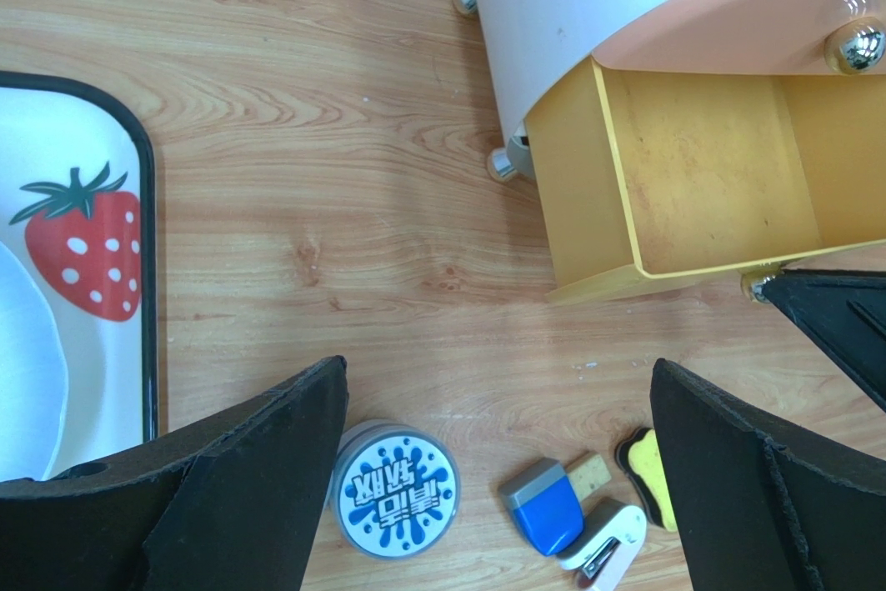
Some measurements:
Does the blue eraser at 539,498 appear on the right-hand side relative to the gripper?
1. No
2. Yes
2. Yes
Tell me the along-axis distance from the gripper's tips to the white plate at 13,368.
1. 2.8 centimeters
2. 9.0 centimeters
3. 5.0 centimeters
3. 5.0 centimeters
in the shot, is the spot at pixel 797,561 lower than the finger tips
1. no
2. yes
2. yes
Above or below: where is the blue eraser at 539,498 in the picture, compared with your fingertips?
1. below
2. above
1. below
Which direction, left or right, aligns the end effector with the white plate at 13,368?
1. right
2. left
2. left
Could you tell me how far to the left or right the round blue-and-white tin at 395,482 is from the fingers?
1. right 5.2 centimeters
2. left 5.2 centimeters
2. left 5.2 centimeters
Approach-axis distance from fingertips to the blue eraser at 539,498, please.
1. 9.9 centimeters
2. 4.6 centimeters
2. 4.6 centimeters
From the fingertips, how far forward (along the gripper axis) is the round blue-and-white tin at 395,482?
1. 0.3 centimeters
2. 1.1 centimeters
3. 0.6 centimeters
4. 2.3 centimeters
4. 2.3 centimeters
